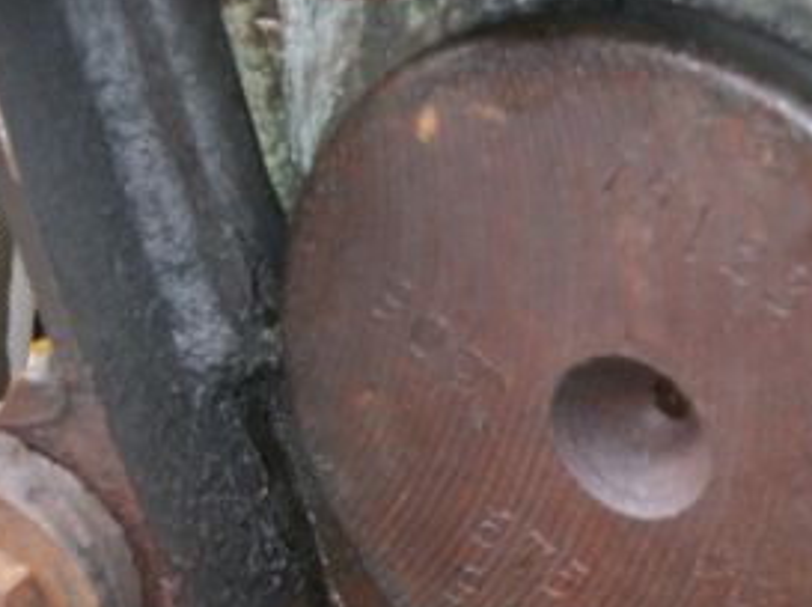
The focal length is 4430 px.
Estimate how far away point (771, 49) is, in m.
0.694
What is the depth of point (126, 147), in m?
0.764
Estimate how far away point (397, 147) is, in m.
0.716
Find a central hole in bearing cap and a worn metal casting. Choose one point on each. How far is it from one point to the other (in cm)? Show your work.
Central hole in bearing cap: pixel (629, 435), depth ~ 72.5 cm
Worn metal casting: pixel (673, 397), depth ~ 72.2 cm
Gap across the image ~ 1.0 cm
Depth gap = 72.5 - 72.2 = 0.3 cm
Distance = sqrt(gap across the image**2 + depth gap**2) = sqrt(1.0**2 + 0.3**2) = 1.0 cm
